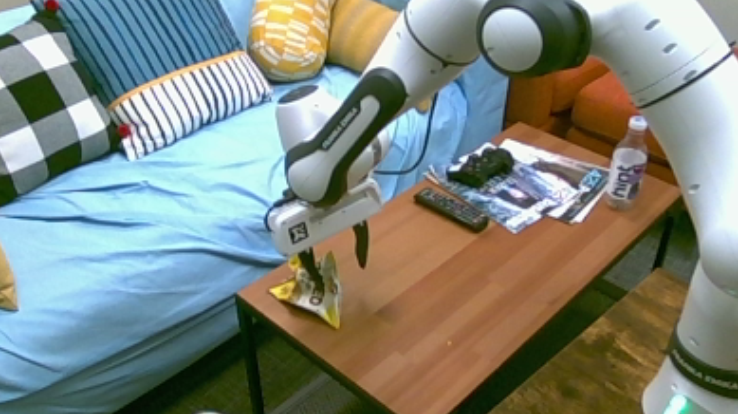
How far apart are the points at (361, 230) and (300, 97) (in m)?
0.280
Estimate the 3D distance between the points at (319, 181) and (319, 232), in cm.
21.7
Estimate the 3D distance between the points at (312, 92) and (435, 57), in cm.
26.7
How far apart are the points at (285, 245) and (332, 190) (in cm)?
20.8
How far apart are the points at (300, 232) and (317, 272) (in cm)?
9.2
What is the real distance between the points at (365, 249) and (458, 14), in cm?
54.3
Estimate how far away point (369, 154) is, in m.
1.091
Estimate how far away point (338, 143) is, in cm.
100.0
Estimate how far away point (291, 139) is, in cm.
114.0
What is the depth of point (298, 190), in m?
1.059
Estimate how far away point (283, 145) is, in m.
1.157
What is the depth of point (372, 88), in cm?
94.3
